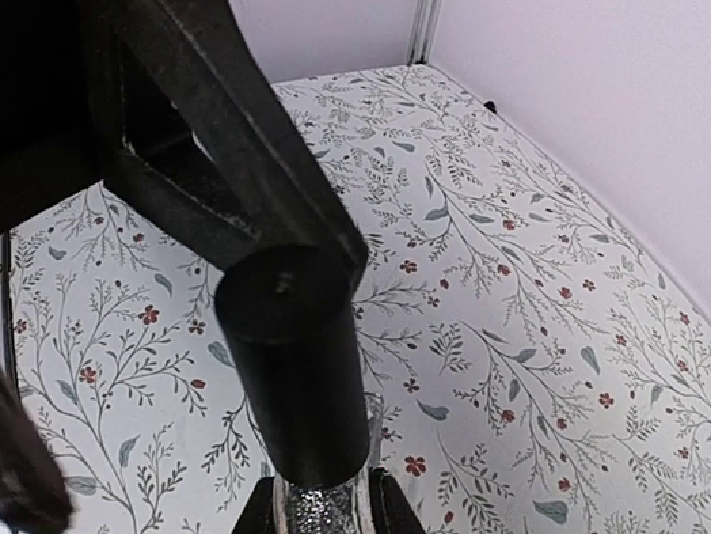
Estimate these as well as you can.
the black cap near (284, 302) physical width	1.4 cm
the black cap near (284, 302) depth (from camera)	4.9 cm
